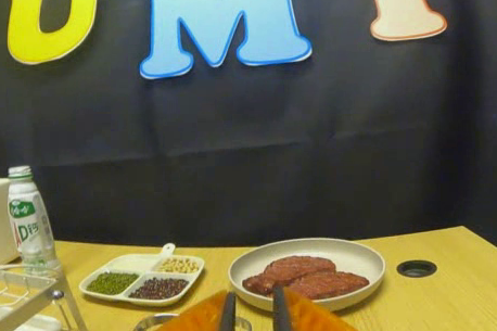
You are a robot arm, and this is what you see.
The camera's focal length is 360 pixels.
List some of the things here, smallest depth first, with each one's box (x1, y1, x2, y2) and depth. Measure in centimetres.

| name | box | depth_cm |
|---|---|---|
| brown meat patty | [288, 270, 369, 300] | 38.4 |
| plastic bottle | [8, 166, 63, 276] | 42.4 |
| brown meat patty | [242, 255, 335, 296] | 44.1 |
| white round plate | [229, 238, 385, 311] | 47.3 |
| white divided tray | [79, 244, 205, 307] | 49.2 |

